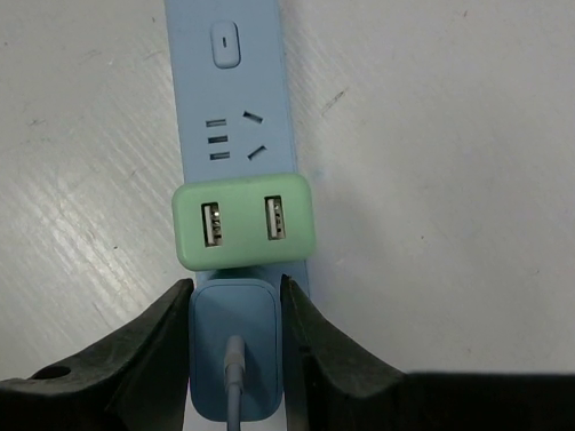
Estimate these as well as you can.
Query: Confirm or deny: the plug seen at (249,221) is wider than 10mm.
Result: Yes.
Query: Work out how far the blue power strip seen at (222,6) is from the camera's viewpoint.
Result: About 16.6cm.
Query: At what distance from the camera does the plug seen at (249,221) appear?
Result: About 12.4cm.
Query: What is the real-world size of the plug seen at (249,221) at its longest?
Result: About 3.8cm.
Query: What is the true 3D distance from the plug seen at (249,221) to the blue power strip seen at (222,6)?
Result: About 9.2cm.
